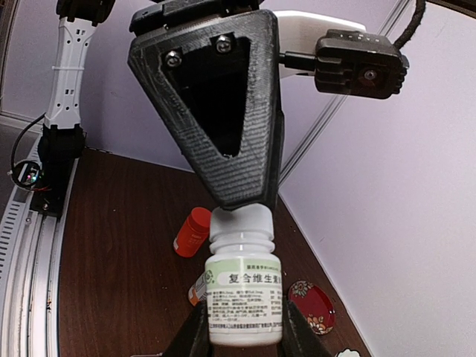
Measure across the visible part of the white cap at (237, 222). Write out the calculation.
Real span ≈ 2.3 cm
Edge pixels: (210, 223), (272, 221)
Span in pixels = √((272 - 210)² + (223 - 221)²) = 62 px
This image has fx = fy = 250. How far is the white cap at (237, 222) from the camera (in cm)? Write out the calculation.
Distance from the camera = focal length × real span / span in pixels = 250 × 2.3 / 62 = 9.3 cm
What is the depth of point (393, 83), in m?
0.120
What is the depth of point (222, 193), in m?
0.077
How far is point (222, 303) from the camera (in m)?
0.074
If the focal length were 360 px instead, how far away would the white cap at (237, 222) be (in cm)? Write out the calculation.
Distance from the camera = focal length × real span / span in pixels = 360 × 2.3 / 62 = 13.4 cm
